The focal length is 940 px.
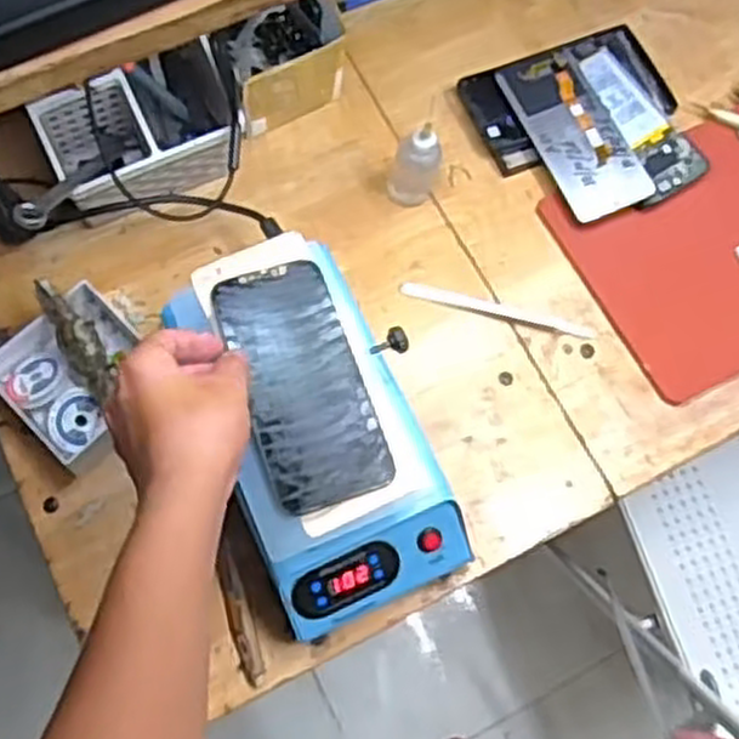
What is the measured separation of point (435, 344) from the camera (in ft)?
2.450

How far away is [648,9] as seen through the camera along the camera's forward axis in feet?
2.768

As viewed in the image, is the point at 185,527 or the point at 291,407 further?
the point at 291,407

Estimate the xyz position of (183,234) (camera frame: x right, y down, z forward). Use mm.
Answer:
(-153, -112, 762)

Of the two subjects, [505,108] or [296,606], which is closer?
[296,606]

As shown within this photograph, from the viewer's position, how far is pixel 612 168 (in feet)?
2.552

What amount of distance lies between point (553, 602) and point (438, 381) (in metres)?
0.724

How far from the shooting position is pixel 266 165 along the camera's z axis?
0.780m

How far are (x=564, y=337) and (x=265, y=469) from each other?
0.991ft

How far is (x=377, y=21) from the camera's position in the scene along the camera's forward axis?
81.2 centimetres

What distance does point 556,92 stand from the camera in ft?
2.602

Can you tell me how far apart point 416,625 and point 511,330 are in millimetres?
722

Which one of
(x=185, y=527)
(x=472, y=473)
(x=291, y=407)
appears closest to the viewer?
(x=185, y=527)

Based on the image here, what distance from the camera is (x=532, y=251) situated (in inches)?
30.70

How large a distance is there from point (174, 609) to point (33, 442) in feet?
1.030

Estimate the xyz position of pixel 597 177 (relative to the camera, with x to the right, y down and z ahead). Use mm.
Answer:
(188, -159, 776)

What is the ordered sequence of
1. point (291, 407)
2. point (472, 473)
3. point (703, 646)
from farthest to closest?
point (703, 646) → point (472, 473) → point (291, 407)

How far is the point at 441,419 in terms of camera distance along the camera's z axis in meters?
0.732

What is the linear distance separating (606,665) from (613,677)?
0.017 metres

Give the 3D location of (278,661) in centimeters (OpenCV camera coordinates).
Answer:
(-6.4, 20.2, 67.1)

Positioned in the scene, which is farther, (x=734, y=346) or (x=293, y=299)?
(x=734, y=346)

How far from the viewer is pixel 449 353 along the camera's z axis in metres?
0.746

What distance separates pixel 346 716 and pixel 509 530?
714 mm
